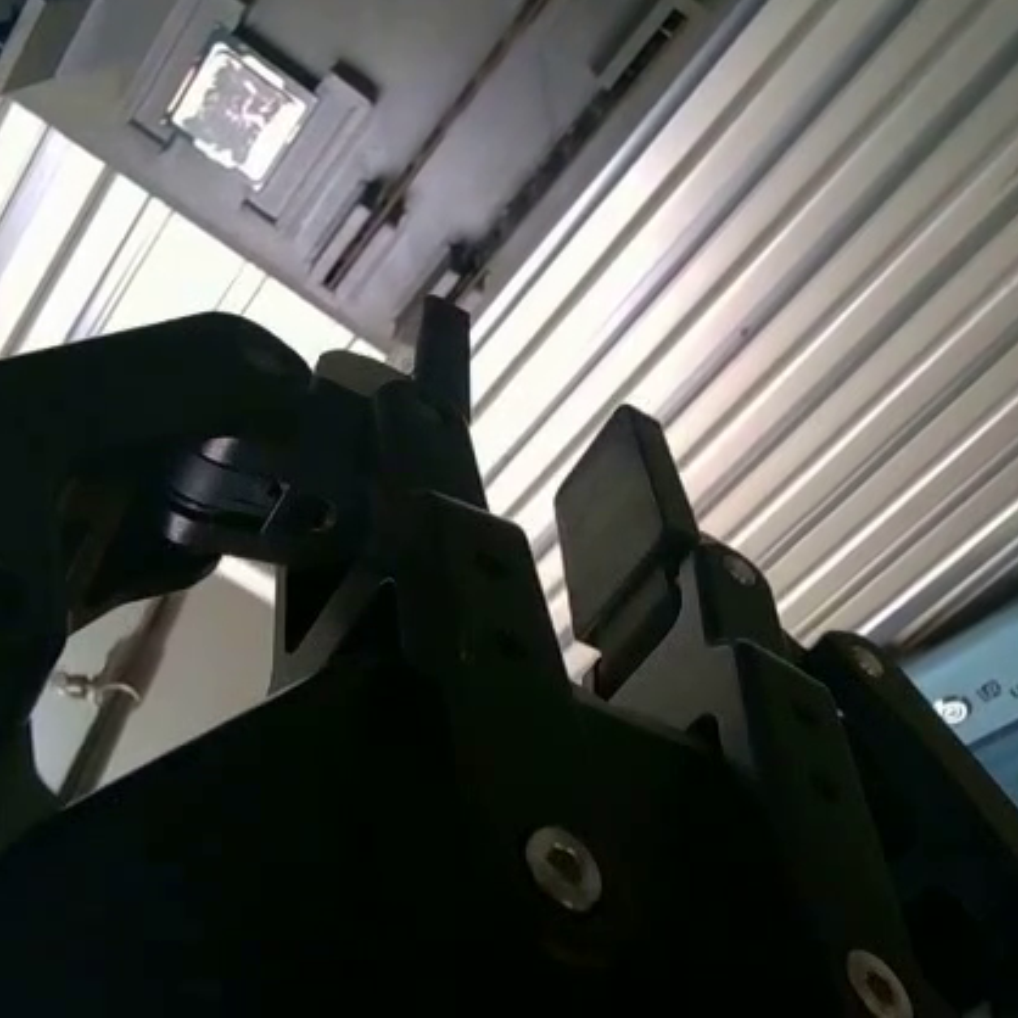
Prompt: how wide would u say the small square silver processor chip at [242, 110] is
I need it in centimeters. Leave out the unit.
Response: 3.6

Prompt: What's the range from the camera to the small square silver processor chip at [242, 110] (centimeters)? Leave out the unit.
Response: 30.4

